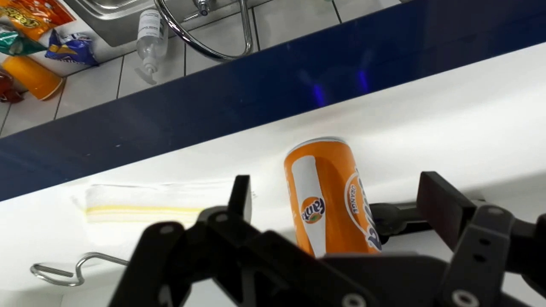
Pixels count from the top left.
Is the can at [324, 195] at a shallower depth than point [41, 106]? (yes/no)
Yes.
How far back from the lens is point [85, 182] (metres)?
It's 0.246m away.
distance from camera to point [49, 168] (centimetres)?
Roughly 25.5cm from the viewpoint.
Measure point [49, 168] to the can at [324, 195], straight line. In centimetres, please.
~22.3cm
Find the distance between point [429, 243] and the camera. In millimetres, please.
About 427mm.
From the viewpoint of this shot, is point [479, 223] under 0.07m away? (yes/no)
No.
